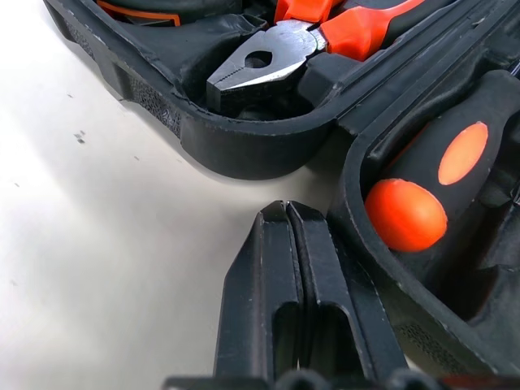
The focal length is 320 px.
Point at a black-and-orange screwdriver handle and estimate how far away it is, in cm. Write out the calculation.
Position in the image: (439, 174)
Opposite edges: (419, 133), (481, 187)
Apparent span = √((481 - 419)² + (187 - 133)²) = 82 px
Real span ≈ 2.1 cm
Distance = focal length × real span / apparent span = 320 × 2.1 / 82 = 8.2 cm
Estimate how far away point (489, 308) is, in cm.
7.5
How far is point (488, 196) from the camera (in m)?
0.107
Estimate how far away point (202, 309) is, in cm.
8.4
